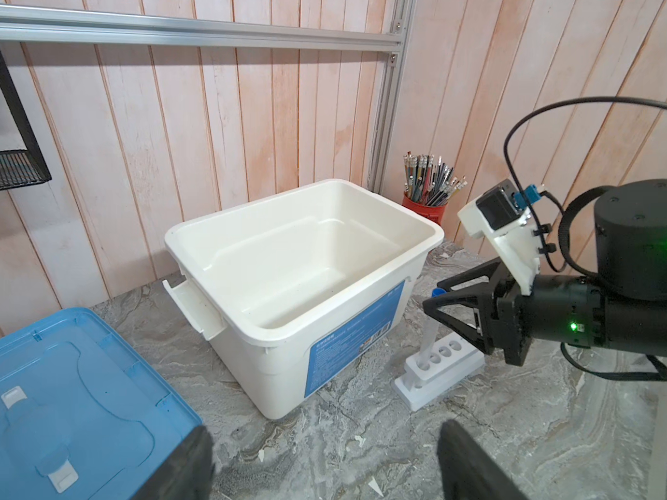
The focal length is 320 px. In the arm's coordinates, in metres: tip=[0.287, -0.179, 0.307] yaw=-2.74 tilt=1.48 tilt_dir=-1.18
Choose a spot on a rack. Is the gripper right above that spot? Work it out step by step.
Rack: at (421, 381)
Spot straight below the gripper: below the picture
Gap right in the picture ≈ 0.141 m
Gap up in the picture ≈ 0.219 m
Picture right, in the arm's axes = (cos(yaw), sin(yaw)) = (cos(-2.74), sin(-2.74)) = (-0.920, -0.391)
Picture up, in the arm's axes = (-sin(yaw), cos(yaw)) = (0.391, -0.920)
Move = gap right * picture right + gap up * picture up = 0.141 * (-0.920, -0.391) + 0.219 * (0.391, -0.920) = (-0.044, -0.257) m
Target = tip + move = (0.287, -0.179) + (-0.044, -0.257) = (0.243, -0.436) m
Length of the move = sqrt((-0.044)^2 + (-0.257)^2) = 0.261 m
Lined up (within 0.02 m)? 0.261 >= 0.02, so no
